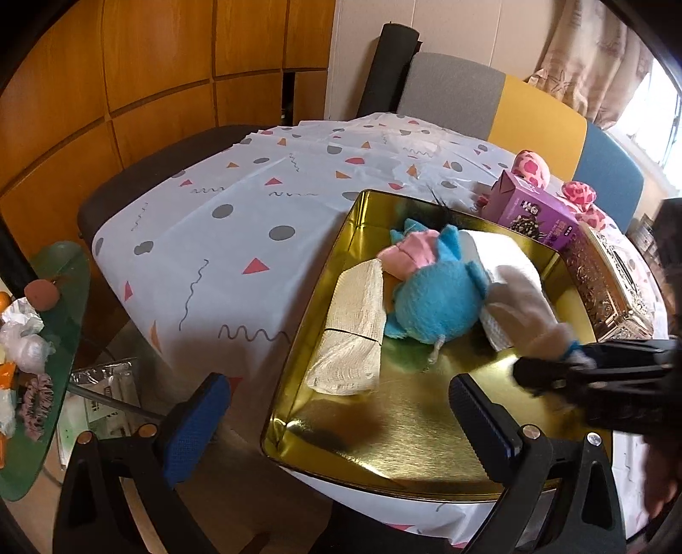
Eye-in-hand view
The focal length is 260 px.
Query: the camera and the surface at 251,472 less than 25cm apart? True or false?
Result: False.
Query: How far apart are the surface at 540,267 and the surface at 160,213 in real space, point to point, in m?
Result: Close to 0.553m.
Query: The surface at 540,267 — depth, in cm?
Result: 27.7cm or so.
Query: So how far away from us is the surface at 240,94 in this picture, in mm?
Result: About 713mm.
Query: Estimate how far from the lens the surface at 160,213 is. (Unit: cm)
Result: Its depth is about 31.6cm.
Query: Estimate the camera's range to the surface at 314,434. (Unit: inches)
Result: 6.5in from the camera.
